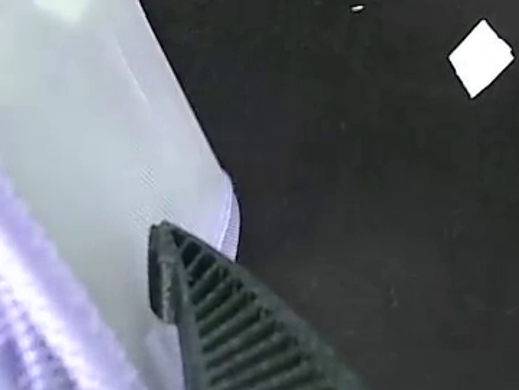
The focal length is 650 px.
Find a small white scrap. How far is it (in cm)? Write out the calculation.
Location: (480, 58)
Edges: (460, 78), (499, 38)
Size in pixels = √((499 − 460)² + (78 − 38)²) = 56 px
Physical size ≈ 2.3 cm
Depth = focal length × physical size ÷ size in pixels = 650 × 2.3 ÷ 56 = 26.7 cm
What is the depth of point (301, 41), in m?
0.27
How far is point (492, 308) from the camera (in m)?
0.28
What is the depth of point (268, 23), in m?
0.27
